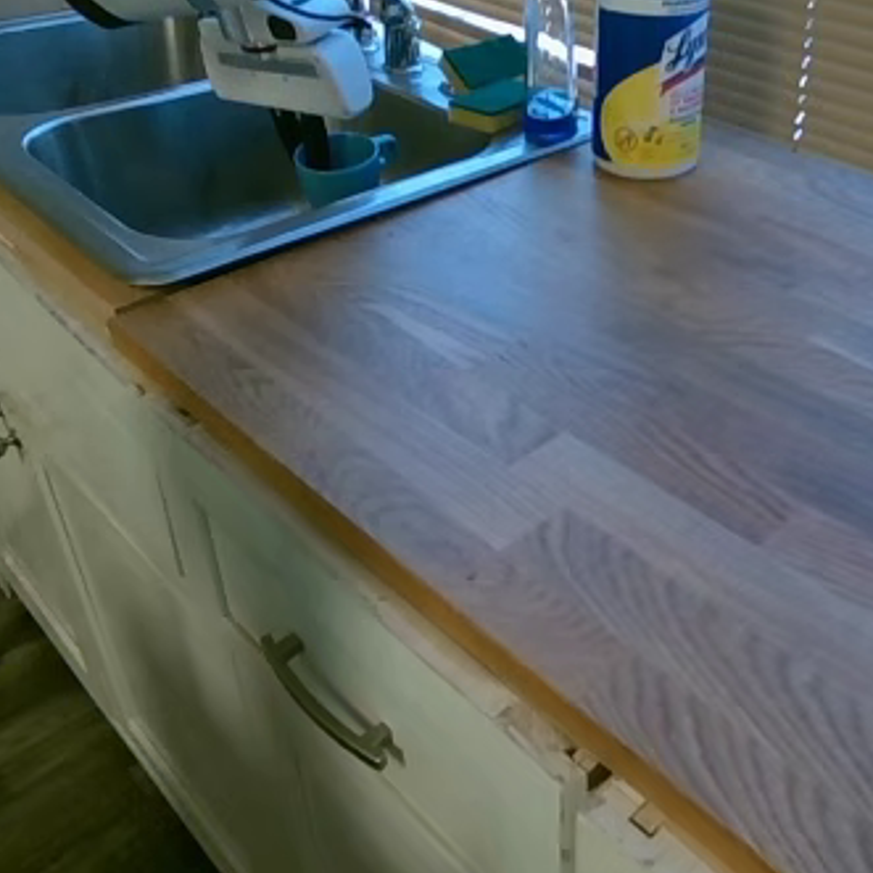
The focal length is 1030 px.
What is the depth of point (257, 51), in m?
0.963
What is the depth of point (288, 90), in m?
0.989
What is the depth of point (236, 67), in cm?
101.5
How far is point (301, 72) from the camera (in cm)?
96.4
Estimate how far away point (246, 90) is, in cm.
102.6
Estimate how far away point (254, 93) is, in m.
1.021
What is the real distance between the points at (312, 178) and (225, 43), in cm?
15.3
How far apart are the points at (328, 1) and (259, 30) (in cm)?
6.7
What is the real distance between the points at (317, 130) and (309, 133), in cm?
1.1
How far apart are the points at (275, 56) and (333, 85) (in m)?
0.079
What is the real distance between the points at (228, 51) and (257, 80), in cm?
4.2
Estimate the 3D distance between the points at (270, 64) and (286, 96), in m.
0.032
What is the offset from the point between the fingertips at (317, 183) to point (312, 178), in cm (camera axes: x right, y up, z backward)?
-0.1, 0.3, 1.7
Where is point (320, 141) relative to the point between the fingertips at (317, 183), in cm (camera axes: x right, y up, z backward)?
1.1, 3.8, 3.4
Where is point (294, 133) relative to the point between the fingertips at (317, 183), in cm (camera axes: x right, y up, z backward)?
-1.4, 4.5, 4.0
